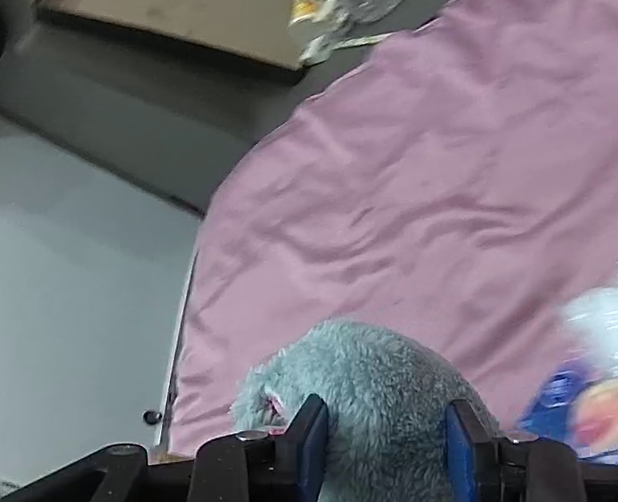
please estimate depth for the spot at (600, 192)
30.7 cm
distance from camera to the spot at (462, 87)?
44.6 cm
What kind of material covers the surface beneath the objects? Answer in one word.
Fabric
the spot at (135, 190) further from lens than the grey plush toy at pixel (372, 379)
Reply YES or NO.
YES
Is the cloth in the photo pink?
Yes, it's pink
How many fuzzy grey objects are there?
Just one
